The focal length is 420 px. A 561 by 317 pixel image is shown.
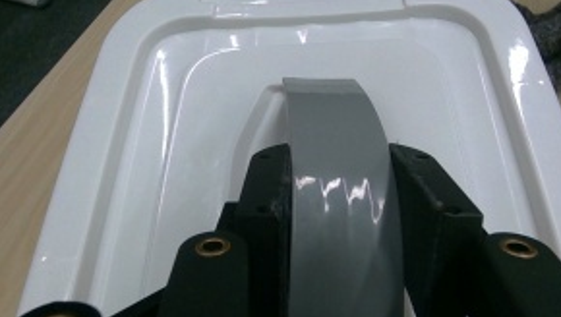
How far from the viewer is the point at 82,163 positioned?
167mm

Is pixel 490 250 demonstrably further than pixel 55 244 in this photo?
No

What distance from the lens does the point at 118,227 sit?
16.6cm

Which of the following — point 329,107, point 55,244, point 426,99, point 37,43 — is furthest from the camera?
point 37,43

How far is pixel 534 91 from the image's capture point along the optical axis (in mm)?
163

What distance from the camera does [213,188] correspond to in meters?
0.17

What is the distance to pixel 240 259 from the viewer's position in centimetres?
6.9

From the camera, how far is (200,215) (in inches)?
6.57

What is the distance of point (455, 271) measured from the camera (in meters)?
0.07

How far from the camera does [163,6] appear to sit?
0.20 meters

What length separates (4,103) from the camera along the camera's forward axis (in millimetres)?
1425

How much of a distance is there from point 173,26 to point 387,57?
101 mm

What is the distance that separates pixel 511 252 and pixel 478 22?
14.8 centimetres

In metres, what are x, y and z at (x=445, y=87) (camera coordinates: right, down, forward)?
(0.072, -0.031, 0.179)

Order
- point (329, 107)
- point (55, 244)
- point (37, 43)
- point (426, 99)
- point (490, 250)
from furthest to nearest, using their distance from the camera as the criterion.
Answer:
point (37, 43) > point (426, 99) > point (55, 244) > point (329, 107) > point (490, 250)

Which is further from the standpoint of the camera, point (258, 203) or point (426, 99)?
point (426, 99)

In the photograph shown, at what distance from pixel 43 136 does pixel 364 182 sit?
39.8cm

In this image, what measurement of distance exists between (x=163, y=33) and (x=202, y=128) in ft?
0.17

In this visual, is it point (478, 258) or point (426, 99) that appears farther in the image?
point (426, 99)

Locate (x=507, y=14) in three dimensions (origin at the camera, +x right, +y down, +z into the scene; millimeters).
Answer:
(103, -65, 183)

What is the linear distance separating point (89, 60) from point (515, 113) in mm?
425

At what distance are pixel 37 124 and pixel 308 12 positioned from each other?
33.4 centimetres

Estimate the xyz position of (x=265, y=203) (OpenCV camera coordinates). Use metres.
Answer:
(-0.003, 0.009, 0.081)
